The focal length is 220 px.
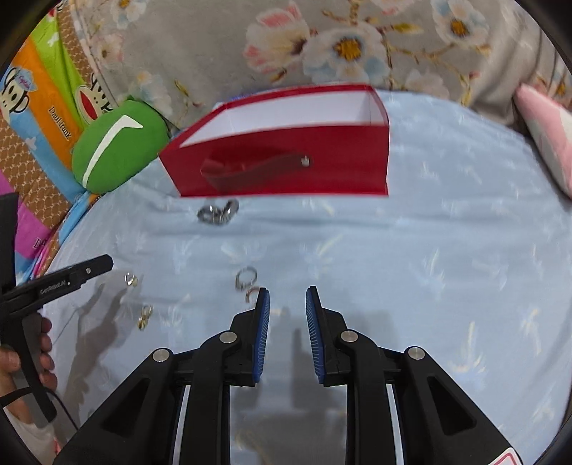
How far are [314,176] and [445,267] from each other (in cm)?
17.8

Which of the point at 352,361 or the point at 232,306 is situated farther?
the point at 232,306

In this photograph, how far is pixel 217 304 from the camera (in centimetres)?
19.2

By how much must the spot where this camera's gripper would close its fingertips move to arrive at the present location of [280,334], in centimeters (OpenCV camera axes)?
(-0.6, 3.7, 3.3)

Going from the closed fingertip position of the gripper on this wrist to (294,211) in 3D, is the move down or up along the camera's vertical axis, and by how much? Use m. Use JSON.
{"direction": "up", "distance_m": 0.069}

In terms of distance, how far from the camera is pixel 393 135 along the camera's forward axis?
0.34 metres

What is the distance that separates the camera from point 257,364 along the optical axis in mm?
69

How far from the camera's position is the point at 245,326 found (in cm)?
8.8

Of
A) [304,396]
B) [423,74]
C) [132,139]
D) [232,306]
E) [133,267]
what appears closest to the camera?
[304,396]

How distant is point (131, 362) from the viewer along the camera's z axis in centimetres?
15.8

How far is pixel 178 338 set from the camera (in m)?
0.17

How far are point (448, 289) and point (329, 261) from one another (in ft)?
0.37

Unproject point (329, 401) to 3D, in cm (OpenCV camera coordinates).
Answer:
(2.9, 10.9, 12.0)

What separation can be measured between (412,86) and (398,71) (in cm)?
5.6

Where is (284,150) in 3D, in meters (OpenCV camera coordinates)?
(-0.003, -0.103, 0.238)

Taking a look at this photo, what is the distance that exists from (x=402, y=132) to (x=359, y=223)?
266 millimetres

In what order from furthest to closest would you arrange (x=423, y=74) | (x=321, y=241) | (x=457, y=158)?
1. (x=423, y=74)
2. (x=457, y=158)
3. (x=321, y=241)

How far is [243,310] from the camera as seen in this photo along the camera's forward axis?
183 millimetres

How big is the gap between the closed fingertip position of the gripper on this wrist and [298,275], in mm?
68

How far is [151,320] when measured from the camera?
190mm

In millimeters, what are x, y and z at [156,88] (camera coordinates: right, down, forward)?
(-401, -467, 471)

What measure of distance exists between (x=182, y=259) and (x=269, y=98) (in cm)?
37.2

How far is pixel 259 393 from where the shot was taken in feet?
0.43

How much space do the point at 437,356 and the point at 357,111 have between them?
1.430 ft

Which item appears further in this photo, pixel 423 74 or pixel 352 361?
pixel 423 74

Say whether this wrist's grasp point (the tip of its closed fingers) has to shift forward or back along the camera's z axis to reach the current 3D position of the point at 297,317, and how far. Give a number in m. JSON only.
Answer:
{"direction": "forward", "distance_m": 0.040}

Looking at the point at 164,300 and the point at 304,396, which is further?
the point at 164,300
